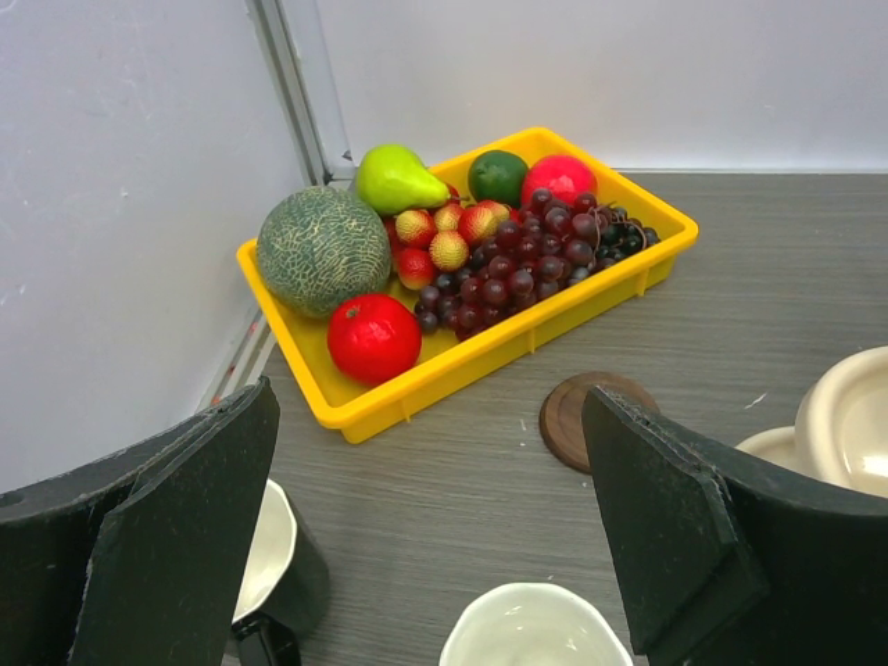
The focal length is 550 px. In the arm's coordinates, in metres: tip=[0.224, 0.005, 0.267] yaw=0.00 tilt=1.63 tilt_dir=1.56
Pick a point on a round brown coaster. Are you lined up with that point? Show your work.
Round brown coaster: pixel (562, 408)
Where the gripper would land if lowered vertically: (478, 646)
Error right in the image: about 0.076 m
Error up in the image: about 0.161 m
Image right, in the arm's axes = (cos(yaw), sin(yaw)) = (cos(0.00), sin(0.00)) = (1.000, 0.000)
Image up, in the arm's axes = (-sin(yaw), cos(yaw)) = (0.000, 1.000)
Move = error right * image right + error up * image up = 0.076 * (1.000, 0.000) + 0.161 * (0.000, 1.000) = (0.076, 0.161) m
Target = tip + move = (0.224, 0.005) + (0.076, 0.161) = (0.300, 0.166) m
Distance to move = sqrt(0.076^2 + 0.161^2) = 0.178 m
Lined up (within 0.02 m)? 0.178 >= 0.02, so no
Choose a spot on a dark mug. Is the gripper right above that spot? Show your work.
Dark mug: pixel (285, 588)
Where the gripper would land if lowered vertically: (478, 646)
Error right in the image: about -0.094 m
Error up in the image: about 0.008 m
Image right, in the arm's axes = (cos(yaw), sin(yaw)) = (cos(0.00), sin(0.00)) = (1.000, 0.000)
Image up, in the arm's axes = (-sin(yaw), cos(yaw)) = (0.000, 1.000)
Move = error right * image right + error up * image up = -0.094 * (1.000, 0.000) + 0.008 * (0.000, 1.000) = (-0.094, 0.008) m
Target = tip + move = (0.224, 0.005) + (-0.094, 0.008) = (0.130, 0.013) m
Distance to move = sqrt((-0.094)^2 + 0.008^2) = 0.094 m
Lined up (within 0.02 m)? 0.094 >= 0.02, so no
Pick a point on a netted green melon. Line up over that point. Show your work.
Netted green melon: pixel (322, 243)
Where the gripper would land if lowered vertically: (478, 646)
Error right in the image: about -0.107 m
Error up in the image: about 0.273 m
Image right, in the arm's axes = (cos(yaw), sin(yaw)) = (cos(0.00), sin(0.00)) = (1.000, 0.000)
Image up, in the arm's axes = (-sin(yaw), cos(yaw)) = (0.000, 1.000)
Move = error right * image right + error up * image up = -0.107 * (1.000, 0.000) + 0.273 * (0.000, 1.000) = (-0.107, 0.273) m
Target = tip + move = (0.224, 0.005) + (-0.107, 0.273) = (0.117, 0.278) m
Distance to move = sqrt((-0.107)^2 + 0.273^2) = 0.293 m
Lined up before moving (within 0.02 m)? 0.293 >= 0.02, so no
